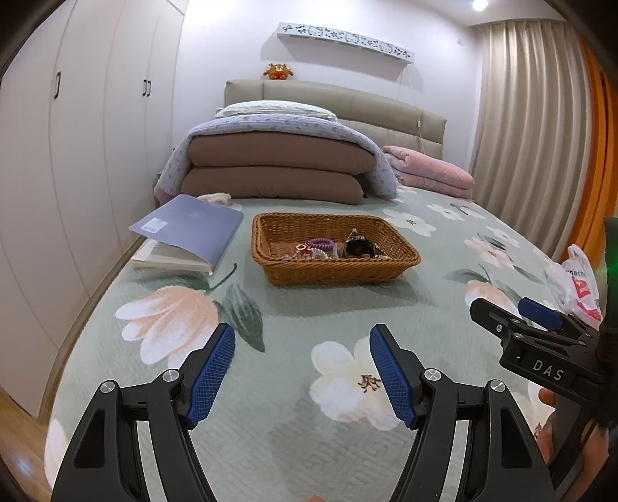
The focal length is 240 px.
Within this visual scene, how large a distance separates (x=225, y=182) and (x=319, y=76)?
1602mm

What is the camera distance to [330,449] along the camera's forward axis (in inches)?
7.10

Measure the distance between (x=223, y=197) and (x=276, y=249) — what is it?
0.942ft

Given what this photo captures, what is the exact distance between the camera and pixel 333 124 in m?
0.695

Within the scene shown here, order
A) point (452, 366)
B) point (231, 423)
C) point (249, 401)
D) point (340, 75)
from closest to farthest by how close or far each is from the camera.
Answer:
point (231, 423)
point (249, 401)
point (452, 366)
point (340, 75)

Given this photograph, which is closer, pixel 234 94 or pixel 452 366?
pixel 452 366

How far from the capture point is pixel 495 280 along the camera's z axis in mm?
479

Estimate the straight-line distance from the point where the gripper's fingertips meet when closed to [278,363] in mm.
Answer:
162

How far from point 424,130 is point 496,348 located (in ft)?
6.730

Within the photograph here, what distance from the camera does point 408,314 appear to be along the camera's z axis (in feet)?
1.172

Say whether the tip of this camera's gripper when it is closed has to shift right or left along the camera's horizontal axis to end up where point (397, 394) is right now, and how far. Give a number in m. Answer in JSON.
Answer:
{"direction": "right", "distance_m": 0.038}

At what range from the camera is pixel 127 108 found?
0.918m

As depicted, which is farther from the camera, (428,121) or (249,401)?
(428,121)

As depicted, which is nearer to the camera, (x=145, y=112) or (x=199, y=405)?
(x=199, y=405)

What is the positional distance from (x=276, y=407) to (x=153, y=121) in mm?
1950

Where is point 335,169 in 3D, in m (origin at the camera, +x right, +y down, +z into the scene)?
(0.107, -0.328, 0.773)

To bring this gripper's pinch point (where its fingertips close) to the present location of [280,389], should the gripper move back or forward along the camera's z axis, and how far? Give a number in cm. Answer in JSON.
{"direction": "forward", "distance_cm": 10.6}

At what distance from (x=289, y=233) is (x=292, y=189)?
0.312 metres

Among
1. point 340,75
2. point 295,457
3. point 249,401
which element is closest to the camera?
point 295,457

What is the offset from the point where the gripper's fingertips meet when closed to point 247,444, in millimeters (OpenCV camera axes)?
(-54, 138, 46)

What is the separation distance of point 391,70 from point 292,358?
2.375 metres

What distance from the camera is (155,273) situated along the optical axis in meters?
0.377

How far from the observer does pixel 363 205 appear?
0.825 m

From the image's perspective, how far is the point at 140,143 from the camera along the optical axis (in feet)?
3.924

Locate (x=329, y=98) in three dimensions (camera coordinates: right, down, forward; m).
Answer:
(0.198, -1.276, 1.503)

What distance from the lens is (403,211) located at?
837mm

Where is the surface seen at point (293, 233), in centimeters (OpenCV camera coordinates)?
(-2.2, -6.5, 50.1)
